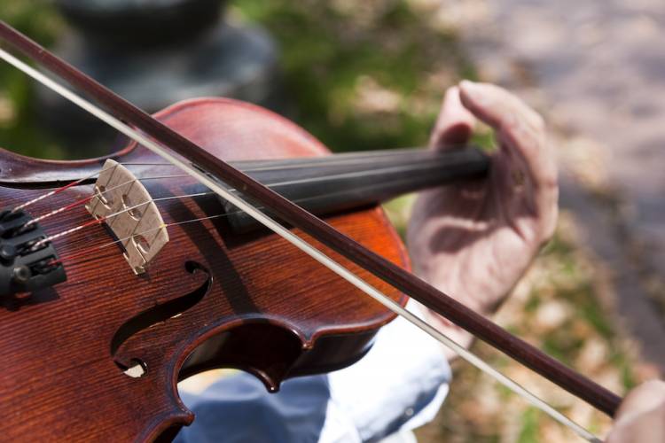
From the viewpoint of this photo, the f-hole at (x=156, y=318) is 496 mm away.
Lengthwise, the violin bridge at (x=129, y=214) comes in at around 45 mm.
